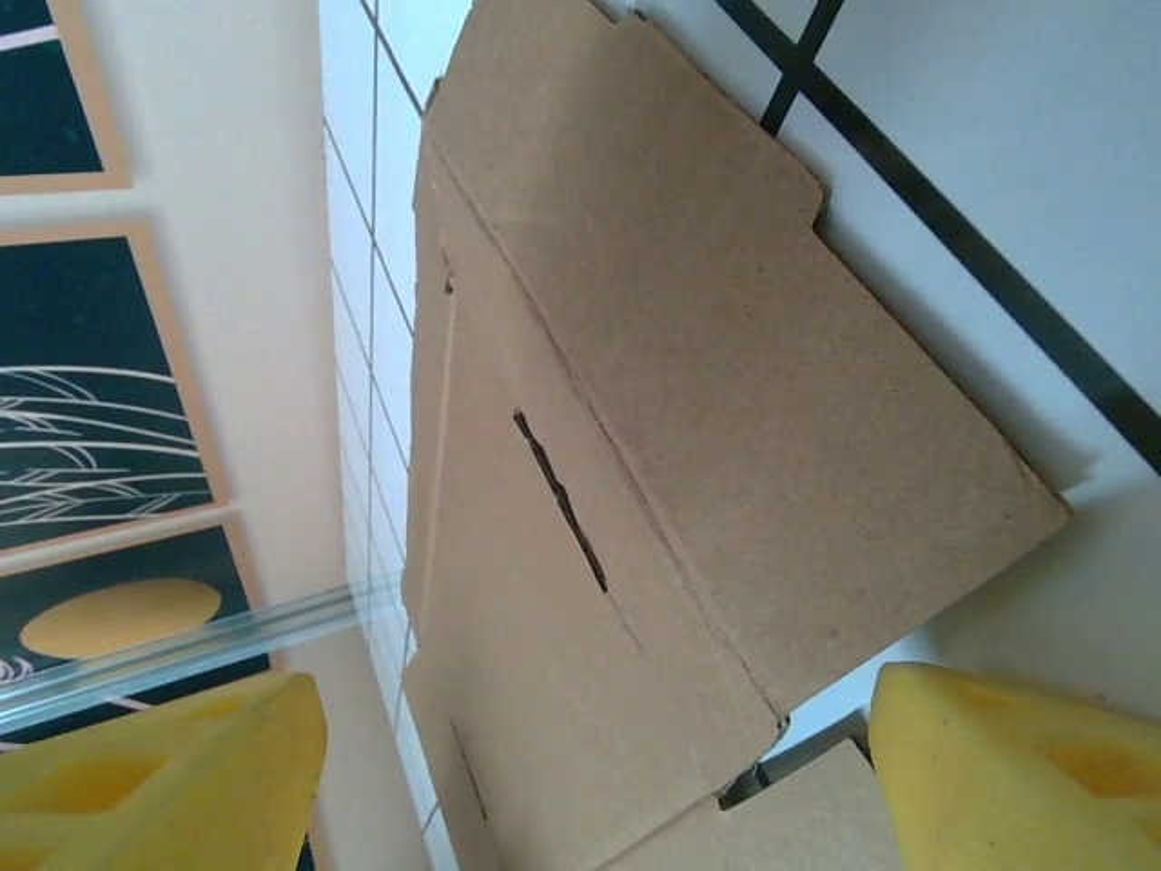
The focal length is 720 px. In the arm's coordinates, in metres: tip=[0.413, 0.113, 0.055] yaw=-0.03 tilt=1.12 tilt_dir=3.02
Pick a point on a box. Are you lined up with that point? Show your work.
Box: pixel (699, 479)
Going straight down, the gripper lands at: (837, 618)
Offset right in the picture: about -0.036 m
Offset up in the picture: about 0.010 m
Picture right, in the arm's axes = (cos(yaw), sin(yaw)) = (cos(-0.03), sin(-0.03)) = (1.000, -0.030)
Picture up, in the arm's axes = (-sin(yaw), cos(yaw)) = (0.030, 1.000)
Move = offset right * picture right + offset up * picture up = -0.036 * (1.000, -0.030) + 0.010 * (0.030, 1.000) = (-0.036, 0.011) m
Goal = tip + move = (0.413, 0.113) + (-0.036, 0.011) = (0.377, 0.124) m
Distance to move = sqrt((-0.036)^2 + 0.011^2) = 0.038 m
Lined up (within 0.02 m)? 0.038 >= 0.02, so no
